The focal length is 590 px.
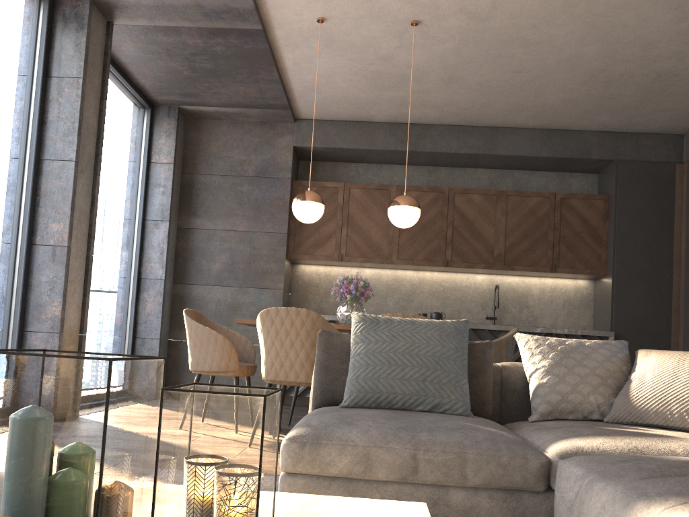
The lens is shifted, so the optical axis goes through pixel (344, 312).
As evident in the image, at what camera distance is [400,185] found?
643 cm

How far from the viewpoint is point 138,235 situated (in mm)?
5991

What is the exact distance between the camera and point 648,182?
6148 millimetres

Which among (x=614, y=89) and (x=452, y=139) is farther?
(x=452, y=139)

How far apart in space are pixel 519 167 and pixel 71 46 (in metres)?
4.59

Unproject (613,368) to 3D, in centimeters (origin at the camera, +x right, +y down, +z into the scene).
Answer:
(114, 23, 251)

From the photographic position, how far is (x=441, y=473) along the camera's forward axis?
6.01 feet

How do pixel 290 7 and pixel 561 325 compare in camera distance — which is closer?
pixel 290 7

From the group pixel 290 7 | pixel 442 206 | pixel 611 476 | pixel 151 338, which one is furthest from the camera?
pixel 442 206

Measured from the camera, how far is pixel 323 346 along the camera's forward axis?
263 centimetres

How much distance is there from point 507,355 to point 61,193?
10.7 feet

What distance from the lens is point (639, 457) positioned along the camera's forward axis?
1.63m

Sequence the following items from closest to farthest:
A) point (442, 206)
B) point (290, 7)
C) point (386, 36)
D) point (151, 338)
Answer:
point (290, 7) < point (386, 36) < point (151, 338) < point (442, 206)

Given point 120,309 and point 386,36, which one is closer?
point 386,36

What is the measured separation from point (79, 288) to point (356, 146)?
3284mm

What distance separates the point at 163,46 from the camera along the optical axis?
490 centimetres

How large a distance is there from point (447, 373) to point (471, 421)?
11.3 inches

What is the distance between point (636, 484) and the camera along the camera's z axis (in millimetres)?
1358

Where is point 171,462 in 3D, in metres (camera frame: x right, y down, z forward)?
(-0.24, 0.21, 0.82)

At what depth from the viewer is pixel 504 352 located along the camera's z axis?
3.94 m

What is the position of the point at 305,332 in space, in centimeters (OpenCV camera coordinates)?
(-23, 12, 345)

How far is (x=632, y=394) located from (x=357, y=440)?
46.8 inches

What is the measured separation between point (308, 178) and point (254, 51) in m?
2.07
